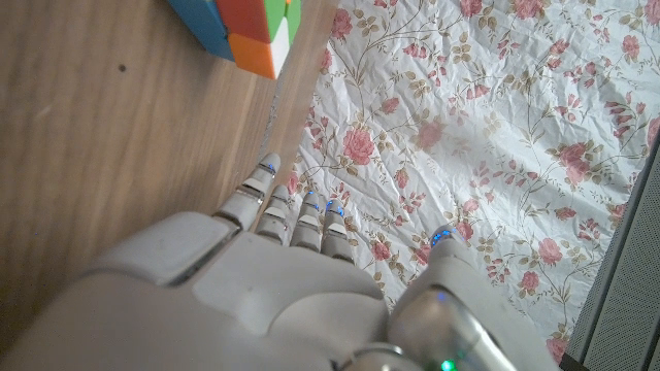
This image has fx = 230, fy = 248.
(1) distance from camera to the spot at pixel column 507, row 186?
Solution: 57.5cm
(2) The spot at pixel column 508, row 242 is how far from the camera?
Solution: 58.1cm
(3) Looking at this photo, is the spot at pixel column 349, row 90 or the spot at pixel column 109, row 26 farther from where the picture was taken?
Solution: The spot at pixel column 349, row 90
(4) Between the spot at pixel column 597, row 304 and the spot at pixel column 599, row 165, how far is it?
Solution: 102.1cm
(5) How much depth separates the spot at pixel column 599, row 165 from the spot at pixel column 597, row 304?
Solution: 56.3cm
(6) From this vantage point, how far off is the spot at pixel column 372, row 178?
Solution: 57.0cm
